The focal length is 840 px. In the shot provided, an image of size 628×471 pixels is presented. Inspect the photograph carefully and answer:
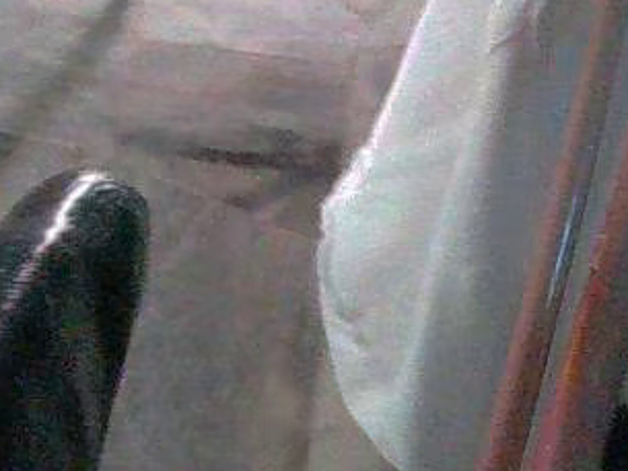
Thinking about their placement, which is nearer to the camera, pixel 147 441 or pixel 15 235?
pixel 15 235

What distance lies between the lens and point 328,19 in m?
0.980

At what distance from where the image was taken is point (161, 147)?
2.994ft

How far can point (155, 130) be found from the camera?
923mm

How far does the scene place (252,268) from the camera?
0.839 meters

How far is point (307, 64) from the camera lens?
950 millimetres

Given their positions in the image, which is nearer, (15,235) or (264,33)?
(15,235)

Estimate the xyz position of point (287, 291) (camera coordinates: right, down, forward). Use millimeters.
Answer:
(-26, 54, 824)

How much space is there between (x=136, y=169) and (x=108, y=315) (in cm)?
83.6

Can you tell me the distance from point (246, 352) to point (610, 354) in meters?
0.729

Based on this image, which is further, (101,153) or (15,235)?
(101,153)

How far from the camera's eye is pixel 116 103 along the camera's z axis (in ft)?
3.099

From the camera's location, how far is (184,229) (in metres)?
0.864

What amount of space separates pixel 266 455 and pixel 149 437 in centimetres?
10.9

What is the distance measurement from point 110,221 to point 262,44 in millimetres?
909

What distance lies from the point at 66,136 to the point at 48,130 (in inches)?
0.99

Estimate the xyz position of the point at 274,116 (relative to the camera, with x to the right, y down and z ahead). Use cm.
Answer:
(-4.3, -13.3, 92.0)

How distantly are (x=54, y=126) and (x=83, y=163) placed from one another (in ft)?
0.213

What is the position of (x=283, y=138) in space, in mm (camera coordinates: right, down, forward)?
(-33, -106, 905)

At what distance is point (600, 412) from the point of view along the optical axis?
0.081m

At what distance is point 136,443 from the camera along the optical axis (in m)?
0.767
